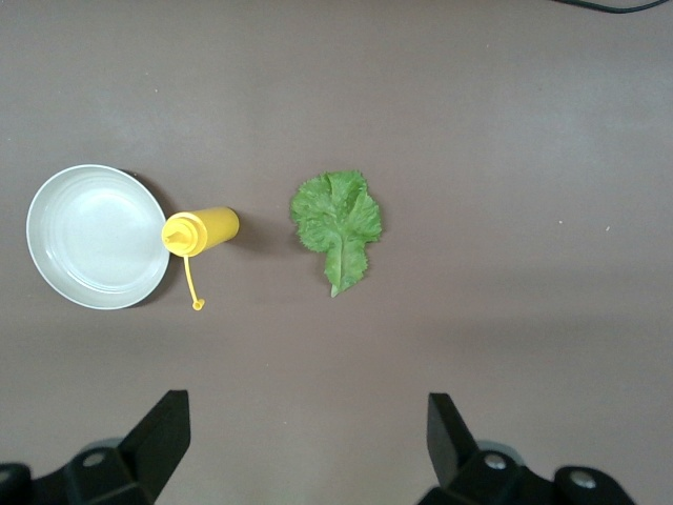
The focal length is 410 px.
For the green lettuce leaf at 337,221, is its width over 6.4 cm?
Yep.

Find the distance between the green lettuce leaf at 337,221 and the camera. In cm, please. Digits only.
54.1

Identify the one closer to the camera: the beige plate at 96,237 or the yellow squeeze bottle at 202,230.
yellow squeeze bottle

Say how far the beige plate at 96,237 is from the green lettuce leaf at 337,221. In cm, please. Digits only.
34.0

